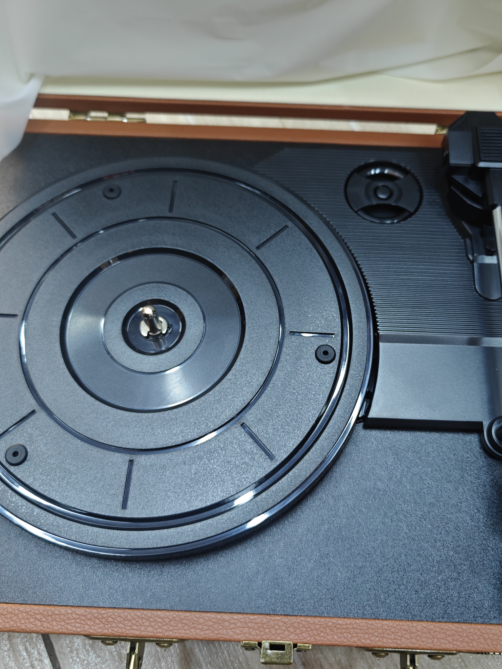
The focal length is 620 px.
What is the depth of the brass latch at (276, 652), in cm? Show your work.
Edge pixels: (241, 646), (311, 648)
True size ≈ 2.8 cm
Apparent size = √((311 - 241)² + (648 - 646)²) = 70 px
Depth = focal length · true size / apparent size = 620 · 2.8 / 70 = 24.8 cm
